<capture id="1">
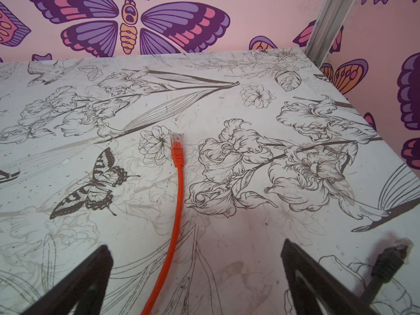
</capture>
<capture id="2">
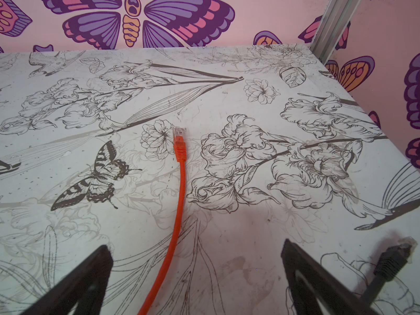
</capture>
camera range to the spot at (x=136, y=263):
14.8 centimetres
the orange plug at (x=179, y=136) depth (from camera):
21.5 centimetres
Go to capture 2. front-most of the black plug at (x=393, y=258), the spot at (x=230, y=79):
the black plug at (x=393, y=258)
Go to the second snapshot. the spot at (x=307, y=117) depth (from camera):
26.4 centimetres
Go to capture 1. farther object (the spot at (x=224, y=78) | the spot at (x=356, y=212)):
the spot at (x=224, y=78)
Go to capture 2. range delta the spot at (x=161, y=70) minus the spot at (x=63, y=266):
17.7 centimetres
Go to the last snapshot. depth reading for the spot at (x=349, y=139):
24.4 centimetres
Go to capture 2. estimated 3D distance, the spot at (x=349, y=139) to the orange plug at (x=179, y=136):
21.9 centimetres
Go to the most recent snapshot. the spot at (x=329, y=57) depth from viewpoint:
40.9 centimetres
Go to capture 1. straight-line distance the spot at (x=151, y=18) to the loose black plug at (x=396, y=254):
46.0 centimetres
